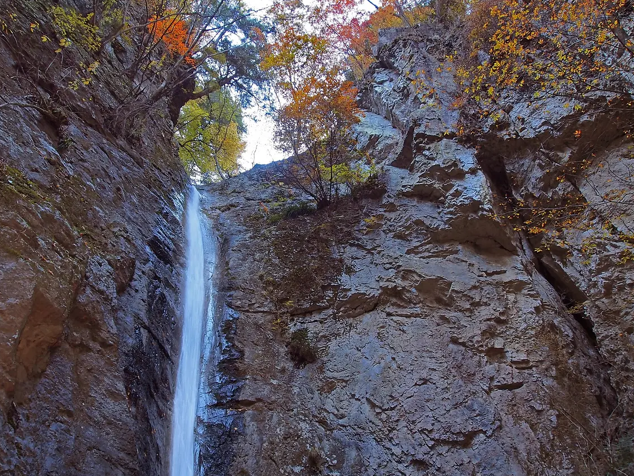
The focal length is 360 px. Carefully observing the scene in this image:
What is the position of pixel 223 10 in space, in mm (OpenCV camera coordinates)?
(-3803, -9225, 14583)

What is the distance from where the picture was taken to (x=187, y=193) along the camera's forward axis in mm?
11077

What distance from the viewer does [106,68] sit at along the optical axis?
8.77m

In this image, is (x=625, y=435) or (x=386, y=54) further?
(x=386, y=54)

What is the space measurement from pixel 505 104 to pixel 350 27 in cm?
1123

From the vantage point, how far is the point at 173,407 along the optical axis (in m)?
5.33

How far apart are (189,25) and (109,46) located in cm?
440

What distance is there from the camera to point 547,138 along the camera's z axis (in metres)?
7.55

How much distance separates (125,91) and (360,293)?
769 cm

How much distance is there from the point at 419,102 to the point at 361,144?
2.09 metres

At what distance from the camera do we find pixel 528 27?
8.91 metres

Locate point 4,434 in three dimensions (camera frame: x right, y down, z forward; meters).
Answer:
(-2.43, 1.53, 2.77)

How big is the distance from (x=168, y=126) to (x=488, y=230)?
10222mm

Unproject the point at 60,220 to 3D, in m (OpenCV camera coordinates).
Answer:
(-3.02, -0.20, 4.17)

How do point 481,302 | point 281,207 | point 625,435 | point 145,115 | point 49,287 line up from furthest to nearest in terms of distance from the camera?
point 281,207 > point 145,115 > point 481,302 > point 625,435 > point 49,287

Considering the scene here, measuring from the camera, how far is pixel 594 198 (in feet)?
21.8

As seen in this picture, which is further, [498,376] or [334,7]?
[334,7]

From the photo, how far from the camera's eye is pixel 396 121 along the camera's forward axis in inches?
445

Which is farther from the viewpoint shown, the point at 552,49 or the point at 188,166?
the point at 188,166

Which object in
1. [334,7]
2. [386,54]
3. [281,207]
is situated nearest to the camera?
[281,207]

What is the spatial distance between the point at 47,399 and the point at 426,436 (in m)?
5.10

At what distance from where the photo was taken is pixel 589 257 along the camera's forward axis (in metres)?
6.46

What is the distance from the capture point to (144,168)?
831 centimetres
